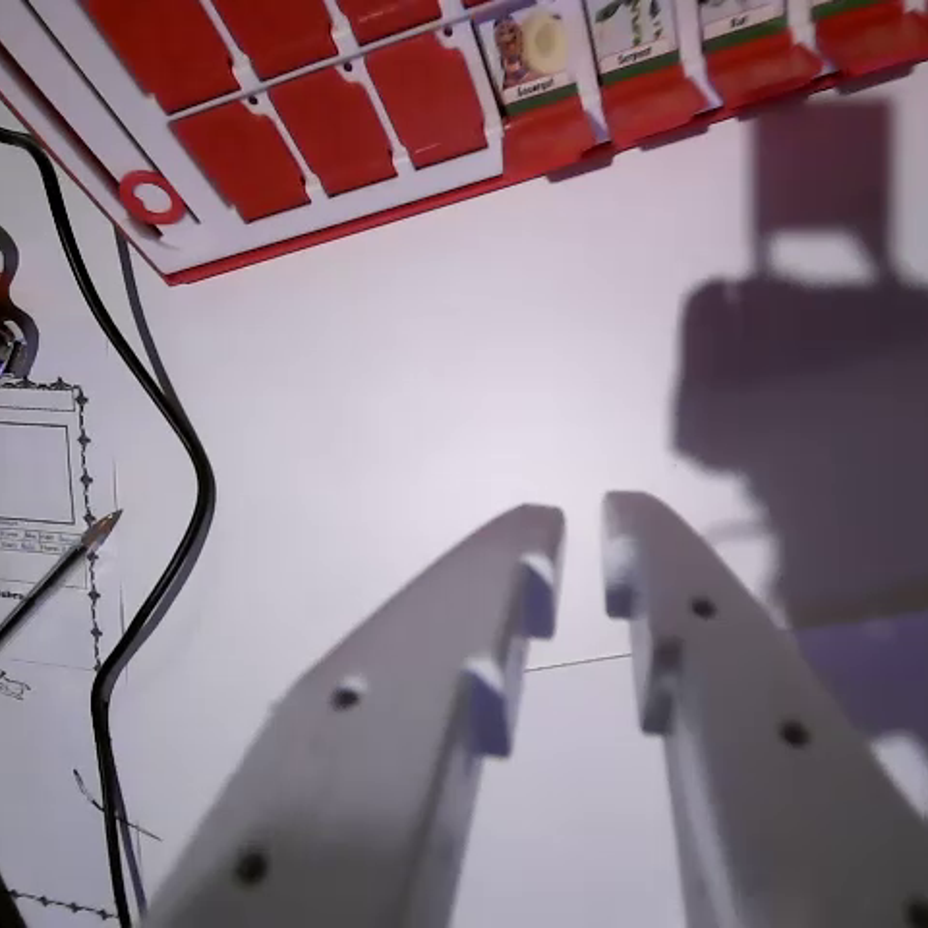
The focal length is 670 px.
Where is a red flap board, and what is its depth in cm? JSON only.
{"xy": [387, 97], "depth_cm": 20.1}
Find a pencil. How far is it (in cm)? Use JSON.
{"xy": [29, 604], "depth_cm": 28.3}
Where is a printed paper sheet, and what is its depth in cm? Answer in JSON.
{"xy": [20, 484], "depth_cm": 27.8}
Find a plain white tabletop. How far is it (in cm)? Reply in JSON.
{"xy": [484, 387], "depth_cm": 24.3}
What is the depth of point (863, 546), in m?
0.23
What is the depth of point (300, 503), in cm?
26.0
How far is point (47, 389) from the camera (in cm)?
27.0
